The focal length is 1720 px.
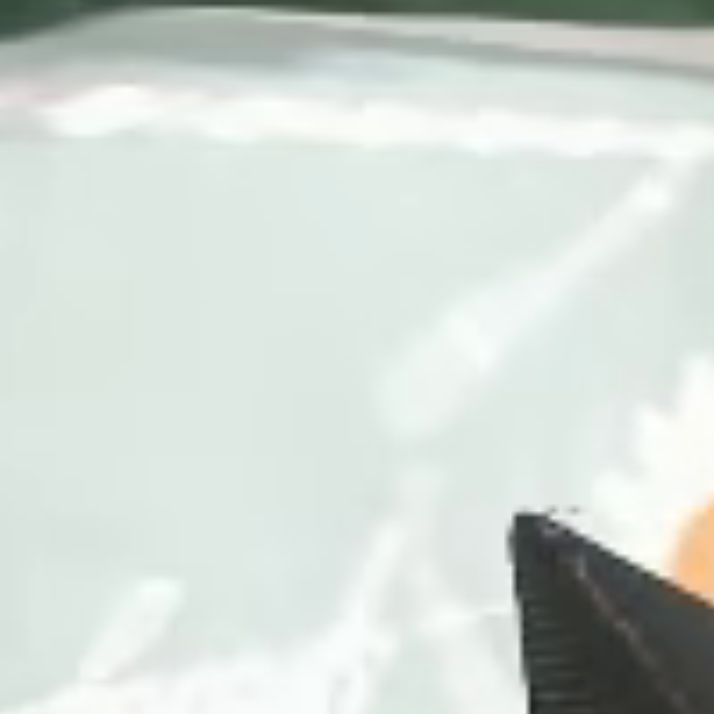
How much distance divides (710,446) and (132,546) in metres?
0.190

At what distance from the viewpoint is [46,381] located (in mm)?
304

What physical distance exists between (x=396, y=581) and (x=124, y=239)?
4.51 inches

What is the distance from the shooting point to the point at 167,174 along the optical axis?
0.313 m

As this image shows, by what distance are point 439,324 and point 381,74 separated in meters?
0.059

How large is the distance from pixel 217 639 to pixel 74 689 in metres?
0.035

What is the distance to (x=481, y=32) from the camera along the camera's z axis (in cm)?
36.4

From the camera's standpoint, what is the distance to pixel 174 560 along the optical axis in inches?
13.22

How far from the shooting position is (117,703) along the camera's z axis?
1.093ft

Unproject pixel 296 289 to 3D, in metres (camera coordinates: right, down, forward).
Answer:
(-0.012, -0.014, 0.343)

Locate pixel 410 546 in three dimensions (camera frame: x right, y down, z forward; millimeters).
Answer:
(12, 42, 385)

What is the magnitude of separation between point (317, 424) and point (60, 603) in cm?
6.9

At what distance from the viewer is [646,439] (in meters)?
0.440

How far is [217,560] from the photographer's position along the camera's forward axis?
344 millimetres

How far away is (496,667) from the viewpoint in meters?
0.416

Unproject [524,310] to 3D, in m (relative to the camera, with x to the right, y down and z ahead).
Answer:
(0.038, -0.011, 0.395)

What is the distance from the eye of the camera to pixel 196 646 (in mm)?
345

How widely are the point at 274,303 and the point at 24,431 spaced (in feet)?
0.201
